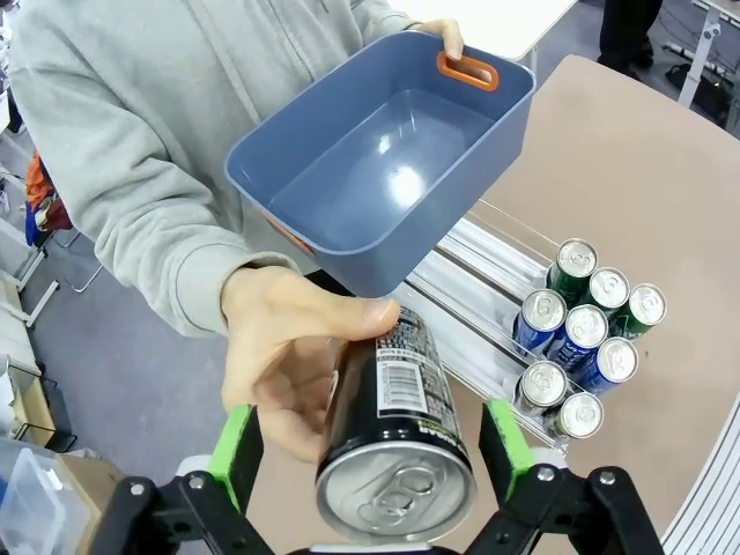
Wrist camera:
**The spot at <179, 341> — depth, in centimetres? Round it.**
About 174cm

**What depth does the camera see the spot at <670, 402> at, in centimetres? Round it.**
About 48cm

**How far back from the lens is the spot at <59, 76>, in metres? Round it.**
About 0.29m

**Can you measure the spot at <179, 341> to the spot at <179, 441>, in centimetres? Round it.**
About 45cm

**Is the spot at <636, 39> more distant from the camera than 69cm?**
Yes

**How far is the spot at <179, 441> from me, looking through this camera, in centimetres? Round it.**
About 155cm

